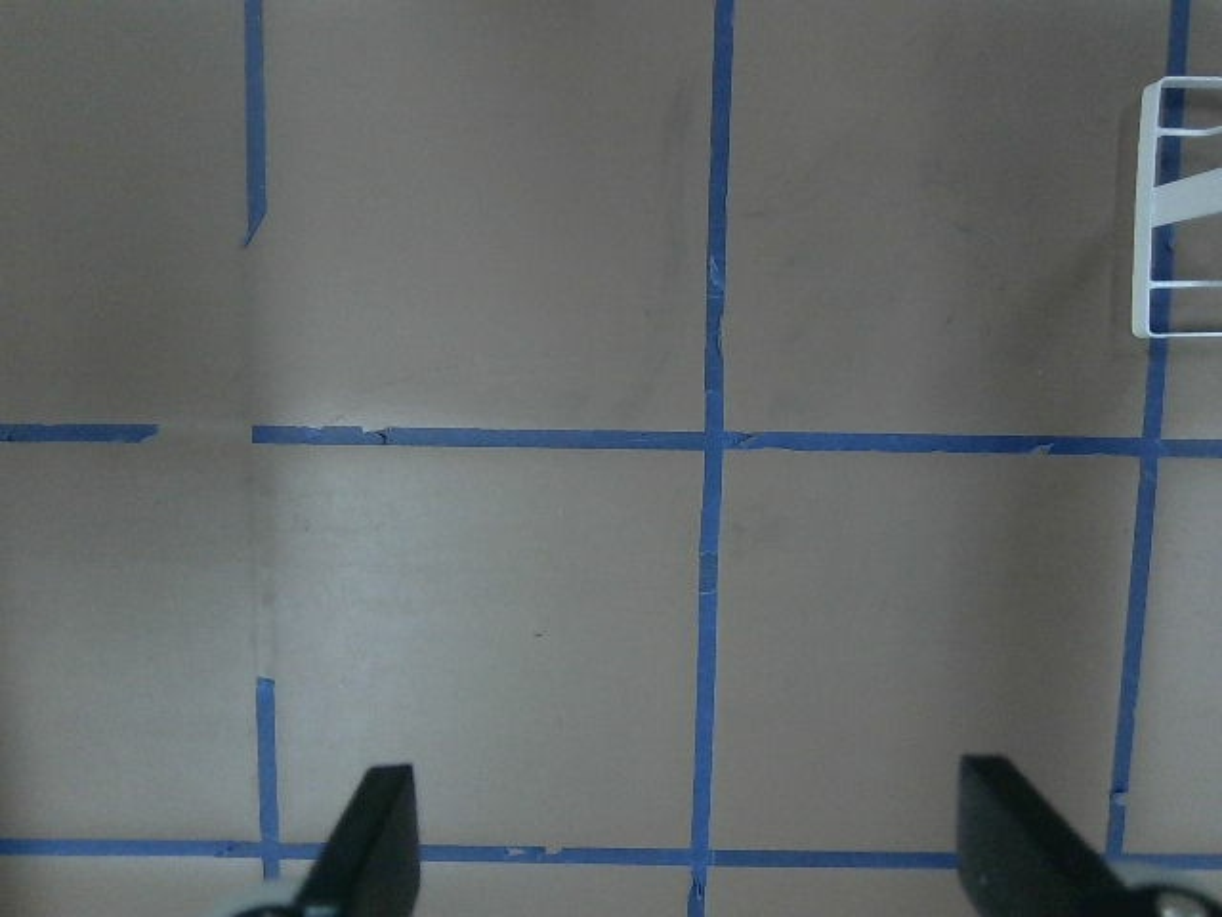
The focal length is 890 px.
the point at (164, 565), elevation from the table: 0.000 m
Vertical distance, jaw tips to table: 0.328 m
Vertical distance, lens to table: 0.481 m
